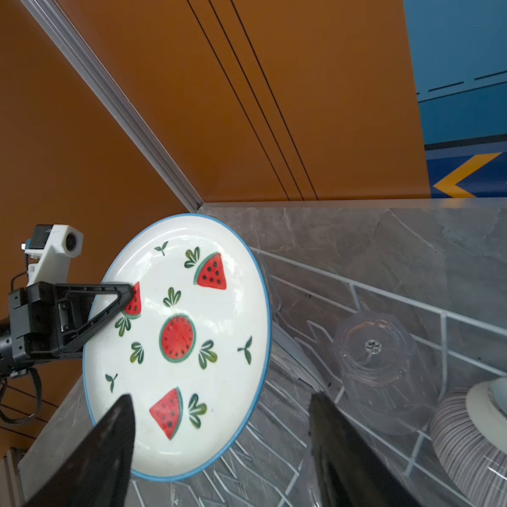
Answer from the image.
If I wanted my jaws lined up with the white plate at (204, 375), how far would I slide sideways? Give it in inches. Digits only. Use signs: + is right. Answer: -0.5
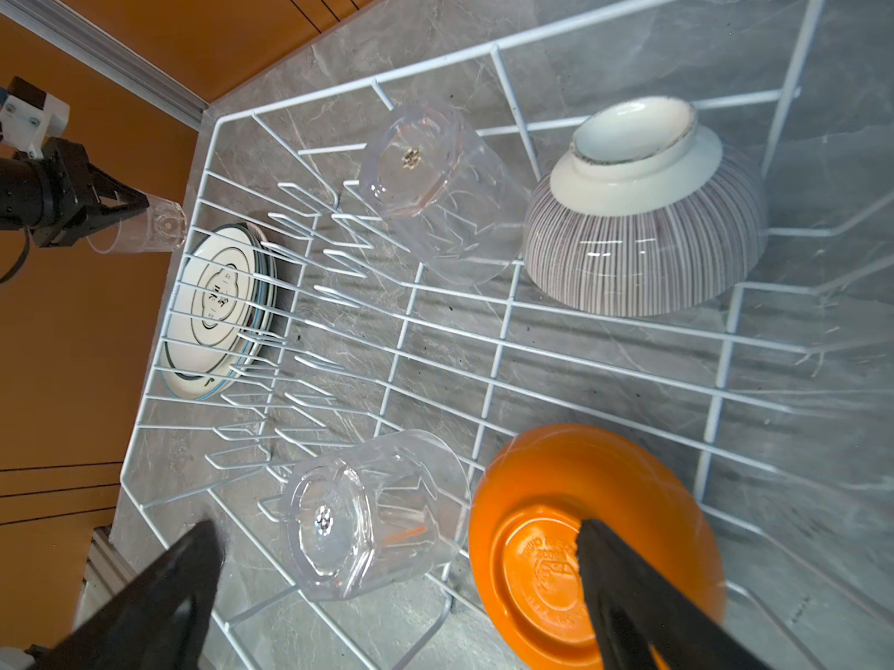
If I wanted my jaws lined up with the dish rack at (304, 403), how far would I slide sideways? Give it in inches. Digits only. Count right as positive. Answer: -3.5
